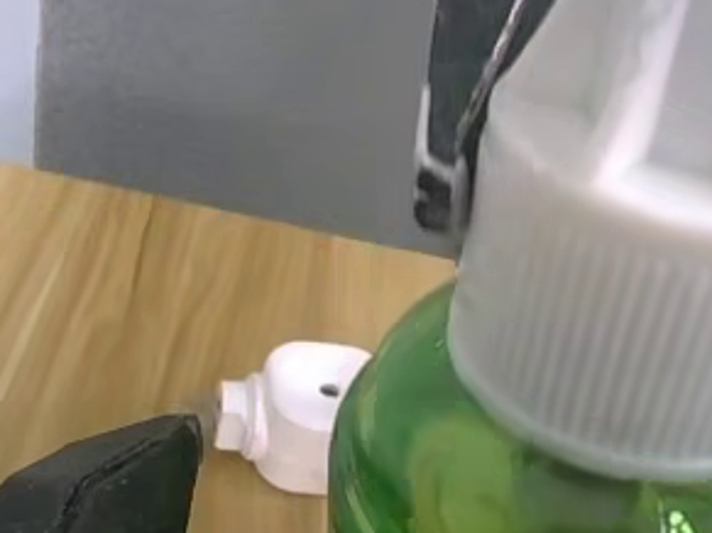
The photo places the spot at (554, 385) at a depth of 6.9 cm.
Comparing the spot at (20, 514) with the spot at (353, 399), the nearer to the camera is the spot at (20, 514).
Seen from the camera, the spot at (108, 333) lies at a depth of 46.2 cm.
